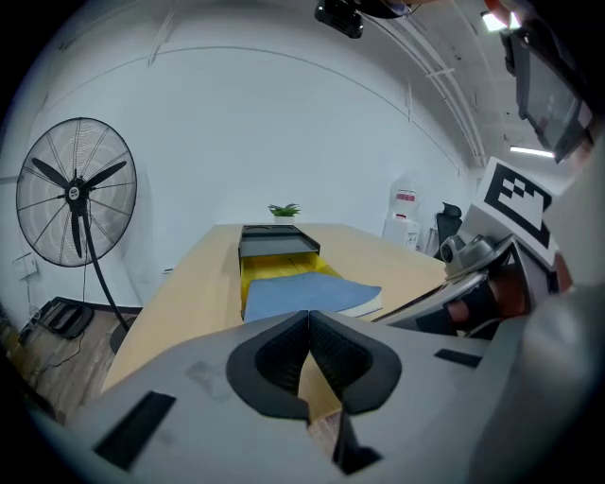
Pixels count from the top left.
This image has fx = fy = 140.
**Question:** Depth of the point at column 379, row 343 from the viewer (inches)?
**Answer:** 2.2 in

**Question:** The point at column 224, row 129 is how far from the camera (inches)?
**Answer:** 26.7 in

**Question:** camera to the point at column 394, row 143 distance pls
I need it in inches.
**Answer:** 46.6 in

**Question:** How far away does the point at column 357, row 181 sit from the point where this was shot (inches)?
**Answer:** 45.3 in

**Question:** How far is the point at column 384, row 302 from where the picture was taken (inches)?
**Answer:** 10.7 in

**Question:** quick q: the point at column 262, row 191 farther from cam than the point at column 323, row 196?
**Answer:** no

